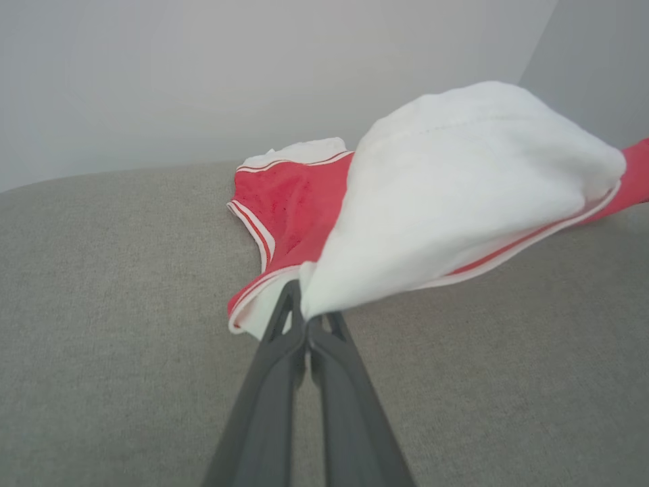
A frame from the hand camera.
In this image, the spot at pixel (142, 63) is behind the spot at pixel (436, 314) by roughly 8.1 in.
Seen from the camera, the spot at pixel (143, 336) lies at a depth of 9.7 in.
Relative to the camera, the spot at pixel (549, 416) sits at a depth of 9.1 in.
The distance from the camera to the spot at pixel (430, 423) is 8.8 in.
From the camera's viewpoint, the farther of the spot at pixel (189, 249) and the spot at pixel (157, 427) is the spot at pixel (189, 249).
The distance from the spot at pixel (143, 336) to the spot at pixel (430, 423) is 8.4 in.
